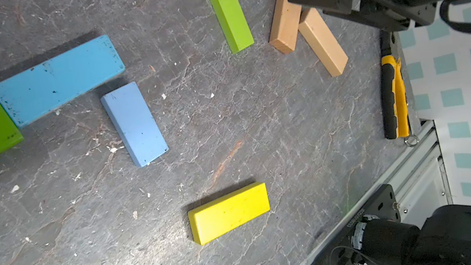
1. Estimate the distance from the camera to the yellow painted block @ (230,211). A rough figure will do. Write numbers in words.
two hundred sixty-four millimetres
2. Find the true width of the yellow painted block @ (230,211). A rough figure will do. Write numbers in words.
thirty-one millimetres
